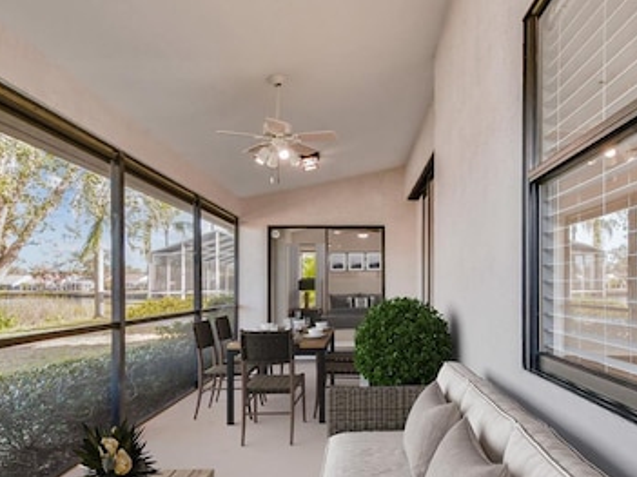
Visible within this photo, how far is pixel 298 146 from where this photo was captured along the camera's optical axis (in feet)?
17.6

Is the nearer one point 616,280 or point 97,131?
point 616,280

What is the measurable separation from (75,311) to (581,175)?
3521 mm

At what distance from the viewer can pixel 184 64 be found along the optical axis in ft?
13.0

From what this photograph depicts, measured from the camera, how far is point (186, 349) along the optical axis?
6267 millimetres

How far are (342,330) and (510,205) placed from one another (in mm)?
6727

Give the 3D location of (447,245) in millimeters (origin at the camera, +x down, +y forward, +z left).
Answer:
(66, 4337, -1056)

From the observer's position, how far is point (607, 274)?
1.60 metres

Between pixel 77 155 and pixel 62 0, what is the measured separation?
132 cm

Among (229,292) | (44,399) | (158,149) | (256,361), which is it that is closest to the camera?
(44,399)

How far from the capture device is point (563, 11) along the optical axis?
202cm

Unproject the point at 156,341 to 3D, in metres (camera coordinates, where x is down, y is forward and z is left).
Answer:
(1.05, 5.51, 1.60)

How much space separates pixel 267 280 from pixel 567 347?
6.99 metres

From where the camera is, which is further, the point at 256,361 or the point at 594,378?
the point at 256,361

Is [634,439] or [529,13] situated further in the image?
[529,13]

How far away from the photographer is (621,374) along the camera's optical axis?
1462 mm

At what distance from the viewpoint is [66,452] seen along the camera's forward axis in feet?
12.3

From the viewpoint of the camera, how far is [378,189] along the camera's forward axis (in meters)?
8.67

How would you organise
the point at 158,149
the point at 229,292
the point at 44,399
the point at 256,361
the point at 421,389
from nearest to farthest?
the point at 421,389 → the point at 44,399 → the point at 256,361 → the point at 158,149 → the point at 229,292

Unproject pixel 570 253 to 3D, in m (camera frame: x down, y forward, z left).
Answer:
(0.05, 1.91, -0.92)

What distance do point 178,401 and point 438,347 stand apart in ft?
10.8

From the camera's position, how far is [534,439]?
140cm

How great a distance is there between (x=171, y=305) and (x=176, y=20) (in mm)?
3241
